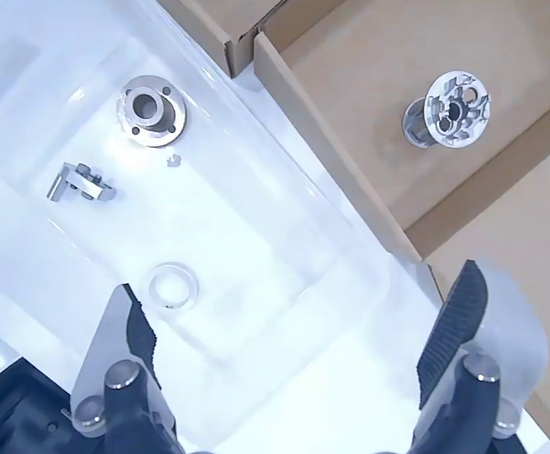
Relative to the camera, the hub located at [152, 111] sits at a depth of 286 millimetres.
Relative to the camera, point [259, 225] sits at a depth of 316 millimetres.
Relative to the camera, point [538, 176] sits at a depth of 245 millimetres.
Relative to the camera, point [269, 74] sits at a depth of 255 millimetres.
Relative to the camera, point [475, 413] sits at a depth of 62 millimetres.
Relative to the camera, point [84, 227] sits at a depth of 313 millimetres.
